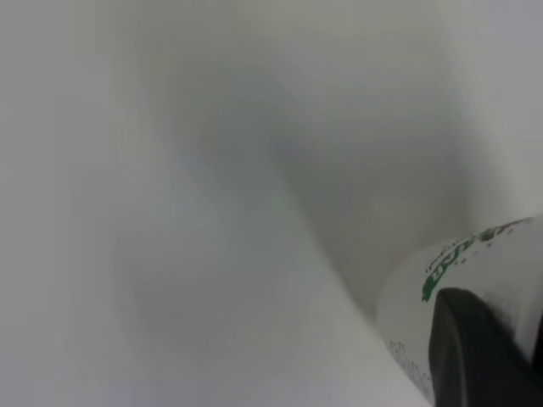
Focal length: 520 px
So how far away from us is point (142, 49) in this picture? 23.5 centimetres
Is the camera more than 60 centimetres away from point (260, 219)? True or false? false
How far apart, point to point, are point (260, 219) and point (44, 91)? 11.2 centimetres
